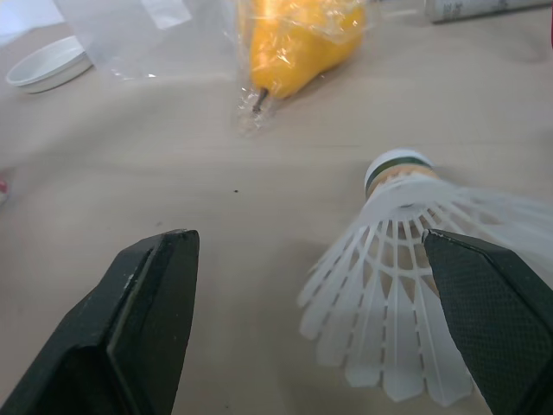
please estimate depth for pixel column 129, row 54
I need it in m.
0.318 m

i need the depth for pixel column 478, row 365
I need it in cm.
7.5 cm

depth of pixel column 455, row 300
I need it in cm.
8.4 cm

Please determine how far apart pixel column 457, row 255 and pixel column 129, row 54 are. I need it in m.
0.337 m

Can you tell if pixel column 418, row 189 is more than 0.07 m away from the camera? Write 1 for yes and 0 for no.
1

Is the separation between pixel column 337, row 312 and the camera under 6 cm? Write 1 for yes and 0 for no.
0

